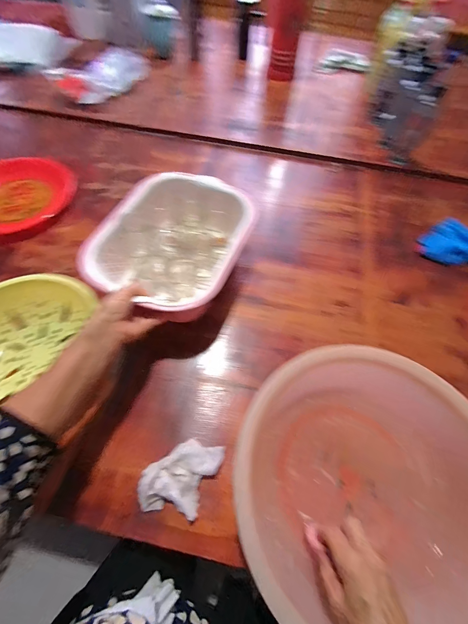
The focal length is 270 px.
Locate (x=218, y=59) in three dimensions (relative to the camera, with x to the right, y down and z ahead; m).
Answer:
(-0.060, -0.975, 1.052)

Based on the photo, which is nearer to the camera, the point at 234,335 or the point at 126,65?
the point at 234,335

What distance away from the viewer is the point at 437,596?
12.65 inches

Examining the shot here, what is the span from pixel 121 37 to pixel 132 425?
59.08 inches

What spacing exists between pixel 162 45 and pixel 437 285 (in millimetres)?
1297

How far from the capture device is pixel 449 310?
0.540m

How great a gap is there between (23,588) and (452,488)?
885mm

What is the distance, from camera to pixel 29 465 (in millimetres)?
286

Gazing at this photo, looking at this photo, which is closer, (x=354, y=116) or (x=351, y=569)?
(x=351, y=569)

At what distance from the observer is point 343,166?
0.755 m

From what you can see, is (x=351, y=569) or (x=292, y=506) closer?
(x=351, y=569)

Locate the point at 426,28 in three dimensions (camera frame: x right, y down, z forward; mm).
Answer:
(555, -814, 784)

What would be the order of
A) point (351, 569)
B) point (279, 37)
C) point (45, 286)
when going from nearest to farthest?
1. point (351, 569)
2. point (45, 286)
3. point (279, 37)

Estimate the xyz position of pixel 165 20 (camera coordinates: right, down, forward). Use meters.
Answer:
(-0.254, -1.075, 1.005)

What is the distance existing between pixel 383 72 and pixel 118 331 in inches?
39.78

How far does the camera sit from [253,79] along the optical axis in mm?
1073

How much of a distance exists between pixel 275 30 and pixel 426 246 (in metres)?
0.972

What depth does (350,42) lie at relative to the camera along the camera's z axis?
1020mm

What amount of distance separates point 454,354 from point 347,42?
1205 mm

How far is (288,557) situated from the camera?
1.128 ft

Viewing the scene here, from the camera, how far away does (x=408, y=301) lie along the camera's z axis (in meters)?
0.551

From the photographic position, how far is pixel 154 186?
52.1cm

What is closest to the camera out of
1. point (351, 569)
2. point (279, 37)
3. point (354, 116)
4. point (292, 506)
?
point (351, 569)
